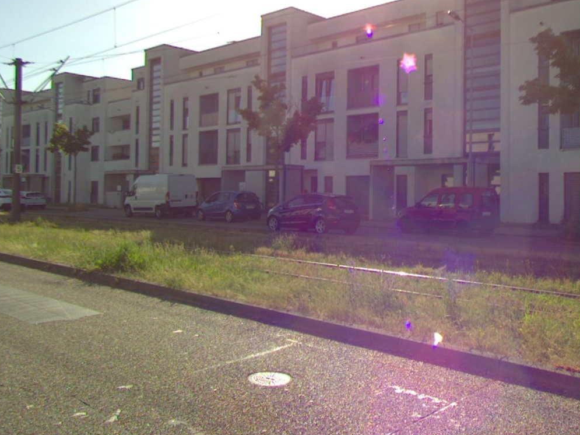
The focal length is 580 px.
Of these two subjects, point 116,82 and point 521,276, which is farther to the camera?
point 116,82

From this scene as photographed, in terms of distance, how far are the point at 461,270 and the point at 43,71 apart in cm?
2536

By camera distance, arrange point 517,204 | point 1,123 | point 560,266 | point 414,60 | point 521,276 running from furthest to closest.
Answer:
point 1,123
point 414,60
point 517,204
point 560,266
point 521,276

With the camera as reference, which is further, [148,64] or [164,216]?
[148,64]

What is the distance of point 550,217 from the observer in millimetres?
24613

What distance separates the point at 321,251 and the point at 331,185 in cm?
2115

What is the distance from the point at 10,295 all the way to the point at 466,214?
1455 centimetres

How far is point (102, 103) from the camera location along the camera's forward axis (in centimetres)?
6030

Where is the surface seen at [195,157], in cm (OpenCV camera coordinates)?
(-703, -454, 4594)

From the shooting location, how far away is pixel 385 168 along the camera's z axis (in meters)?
28.8

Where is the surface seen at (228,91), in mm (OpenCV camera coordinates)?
(-4355, -8843, 42778)

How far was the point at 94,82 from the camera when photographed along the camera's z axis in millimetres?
61763

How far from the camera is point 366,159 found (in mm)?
32792

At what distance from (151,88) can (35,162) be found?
23.1m

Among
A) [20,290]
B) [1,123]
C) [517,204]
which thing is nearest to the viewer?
[20,290]

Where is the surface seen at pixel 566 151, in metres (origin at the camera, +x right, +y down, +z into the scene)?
(12.13, -2.76, 23.98)

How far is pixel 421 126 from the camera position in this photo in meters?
29.9

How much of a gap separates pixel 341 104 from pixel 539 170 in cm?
1317

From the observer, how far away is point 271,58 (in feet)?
132

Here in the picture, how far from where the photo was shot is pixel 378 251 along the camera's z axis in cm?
1472

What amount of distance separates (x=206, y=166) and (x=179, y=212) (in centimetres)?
1090

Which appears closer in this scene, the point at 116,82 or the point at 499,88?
the point at 499,88

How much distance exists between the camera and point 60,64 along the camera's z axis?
28472mm
